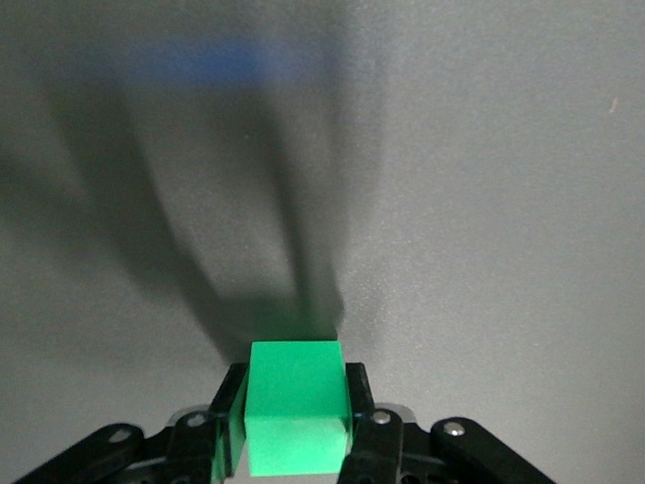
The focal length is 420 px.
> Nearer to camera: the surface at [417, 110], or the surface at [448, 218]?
surface at [417, 110]
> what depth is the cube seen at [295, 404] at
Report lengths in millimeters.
134
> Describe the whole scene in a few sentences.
A black two-fingered gripper at the bottom of the view holds a bright green block between its jaws. Behind it is a plain grey surface with dark, blurry shadows spreading toward the upper left. A faint blue patch also shows on the surface near the top.
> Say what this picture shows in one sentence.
A black gripper is holding a green block in front of a plain grey surface marked by shadows.
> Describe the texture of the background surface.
It is a plain grey surface with a fine, slightly speckled grain.
